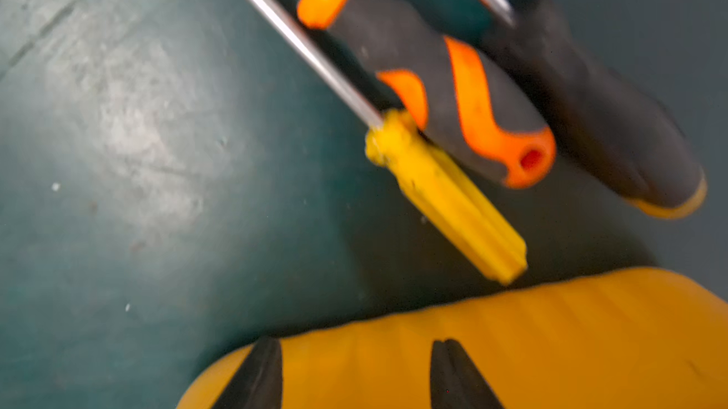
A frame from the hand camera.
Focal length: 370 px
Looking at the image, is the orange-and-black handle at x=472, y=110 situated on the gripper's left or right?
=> right
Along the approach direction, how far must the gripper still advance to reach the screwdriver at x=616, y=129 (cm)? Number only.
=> 4.1
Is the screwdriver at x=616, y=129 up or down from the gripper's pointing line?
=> up
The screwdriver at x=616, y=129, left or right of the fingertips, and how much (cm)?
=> 7.7 right
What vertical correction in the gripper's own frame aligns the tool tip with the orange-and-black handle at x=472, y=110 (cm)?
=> 5.3 up
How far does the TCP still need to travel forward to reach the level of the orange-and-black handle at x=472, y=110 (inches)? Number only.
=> 1.2
